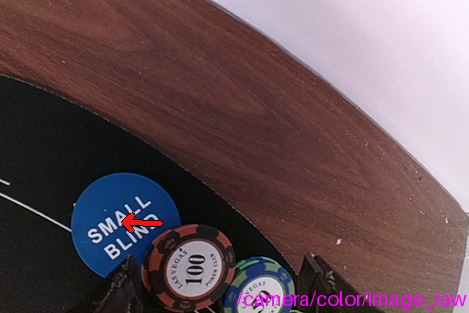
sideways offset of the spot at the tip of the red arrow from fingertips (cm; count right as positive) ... -4
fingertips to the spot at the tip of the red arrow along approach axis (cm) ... 2
